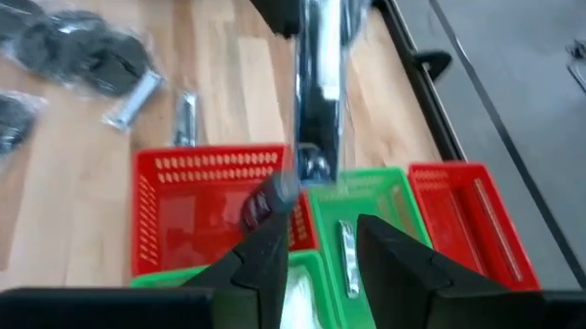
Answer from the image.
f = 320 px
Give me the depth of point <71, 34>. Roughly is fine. I'd estimate 14 in.
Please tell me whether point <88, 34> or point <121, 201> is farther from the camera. Point <88, 34> is more distant.
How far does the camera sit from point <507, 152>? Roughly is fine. Roughly 71 in.
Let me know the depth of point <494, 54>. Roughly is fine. Depth: 89 in.
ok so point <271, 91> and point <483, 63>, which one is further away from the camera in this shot point <483, 63>
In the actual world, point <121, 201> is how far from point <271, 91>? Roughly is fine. About 9 in, straight-line.
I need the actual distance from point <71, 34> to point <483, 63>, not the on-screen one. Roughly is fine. Roughly 97 in in a straight line.
